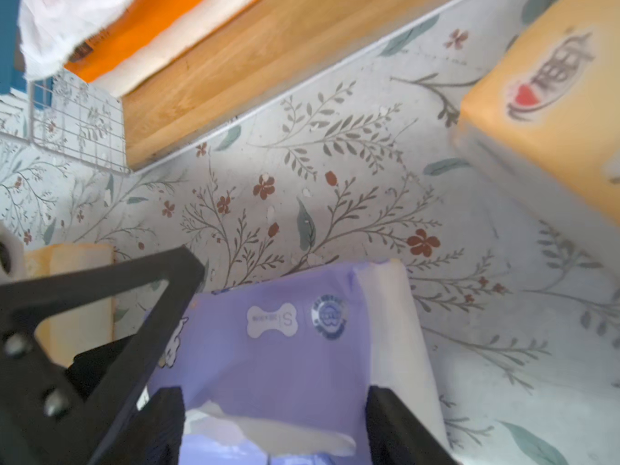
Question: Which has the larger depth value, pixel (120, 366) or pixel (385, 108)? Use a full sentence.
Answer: In this photo, of pixel (120, 366) and pixel (385, 108), the more distant one is pixel (385, 108).

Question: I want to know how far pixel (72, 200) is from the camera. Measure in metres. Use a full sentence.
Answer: From the lens, pixel (72, 200) is about 0.304 metres away.

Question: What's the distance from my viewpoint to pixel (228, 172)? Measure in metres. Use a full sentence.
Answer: Relative to the camera, pixel (228, 172) sits at a depth of 0.227 metres.

